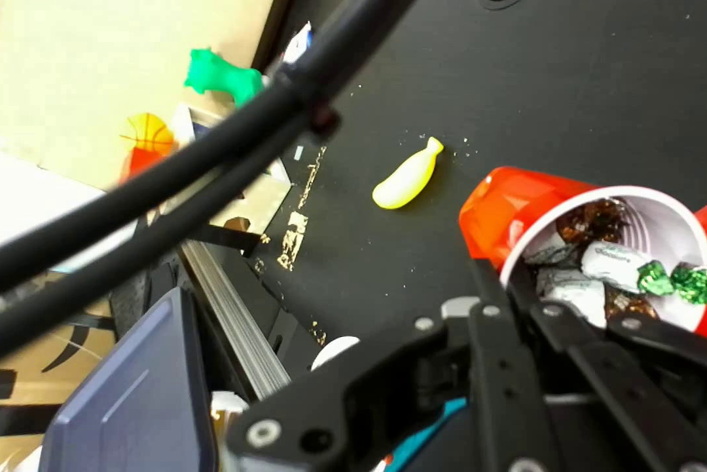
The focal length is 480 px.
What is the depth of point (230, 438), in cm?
8.2
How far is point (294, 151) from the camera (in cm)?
69.4
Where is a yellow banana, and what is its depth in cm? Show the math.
Pixel: (393, 192)
Opposite edges: (379, 206), (443, 148)
Span in pixels = √((443 − 379)² + (206 − 148)²) = 86 px
Real span ≈ 8.5 cm
Distance = focal length × real span ÷ span in pixels = 480 × 8.5 ÷ 86 = 47.4 cm
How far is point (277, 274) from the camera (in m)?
0.658
